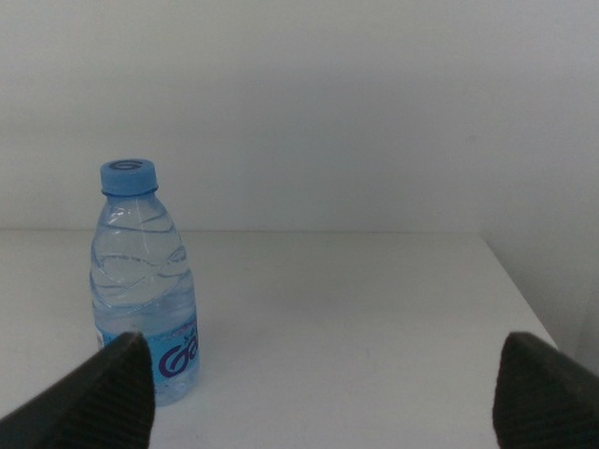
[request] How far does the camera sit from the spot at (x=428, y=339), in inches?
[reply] 18.0
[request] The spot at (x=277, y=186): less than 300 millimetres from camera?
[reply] No
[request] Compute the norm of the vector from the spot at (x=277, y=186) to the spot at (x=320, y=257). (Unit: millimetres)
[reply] 95
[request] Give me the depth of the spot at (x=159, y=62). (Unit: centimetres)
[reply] 56.9
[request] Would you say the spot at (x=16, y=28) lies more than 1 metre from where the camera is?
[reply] No
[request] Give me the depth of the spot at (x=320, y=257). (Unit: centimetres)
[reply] 59.4
